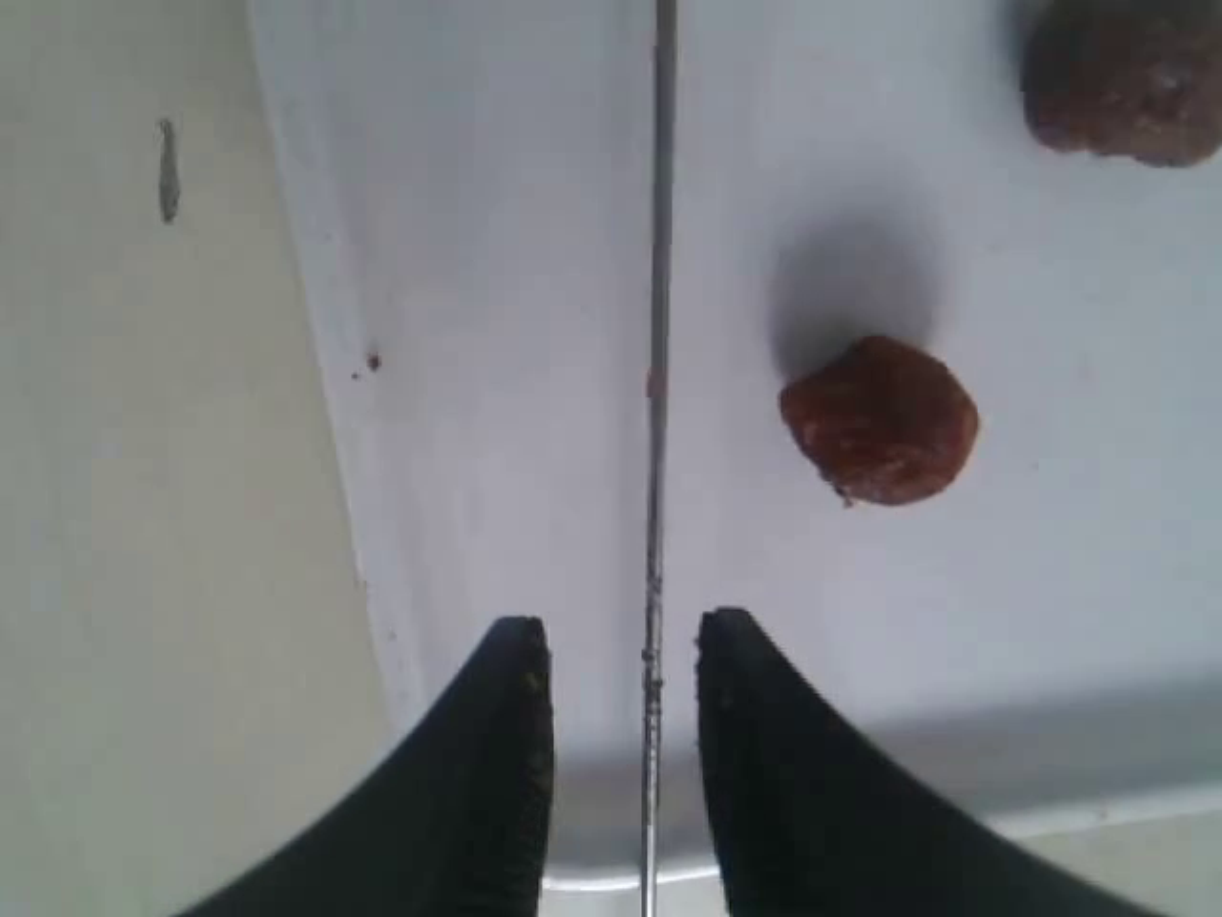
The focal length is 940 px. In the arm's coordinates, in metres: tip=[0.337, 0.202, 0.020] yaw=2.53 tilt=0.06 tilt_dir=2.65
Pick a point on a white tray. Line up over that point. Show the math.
White tray: pixel (1016, 629)
Where the gripper would land: (604, 566)
Gap right in the image ≈ 0.069 m
Gap up in the image ≈ -0.013 m
Image right, in the arm's axes = (cos(yaw), sin(yaw)) = (cos(2.53), sin(2.53)) = (-0.819, 0.574)
Image up, in the arm's axes = (-sin(yaw), cos(yaw)) = (-0.574, -0.819)
Move = gap right × image right + gap up × image up = 0.069 × (-0.819, 0.574) + (-0.013) × (-0.574, -0.819) = (-0.049, 0.050) m
New position = tip + move = (0.337, 0.202) + (-0.049, 0.050) = (0.288, 0.252) m
Distance to move = √((-0.049)² + 0.050²) = 0.070 m
Already lined up (within 0.02 m)? 0.070 ≥ 0.02, so no
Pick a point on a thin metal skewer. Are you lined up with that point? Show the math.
Thin metal skewer: pixel (659, 134)
Where the gripper would land: (604, 566)
Gap right in the image ≈ 0.006 m
Gap up in the image ≈ 0.066 m
Image right, in the arm's axes = (cos(yaw), sin(yaw)) = (cos(2.53), sin(2.53)) = (-0.819, 0.574)
Image up, in the arm's axes = (-sin(yaw), cos(yaw)) = (-0.574, -0.819)
Move = gap right × image right + gap up × image up = 0.006 × (-0.819, 0.574) + 0.066 × (-0.574, -0.819) = (-0.043, -0.051) m
New position = tip + move = (0.337, 0.202) + (-0.043, -0.051) = (0.294, 0.151) m
Distance to move = √((-0.043)² + (-0.051)²) = 0.067 m
Lined up (within 0.02 m)? 0.067 ≥ 0.02, so no
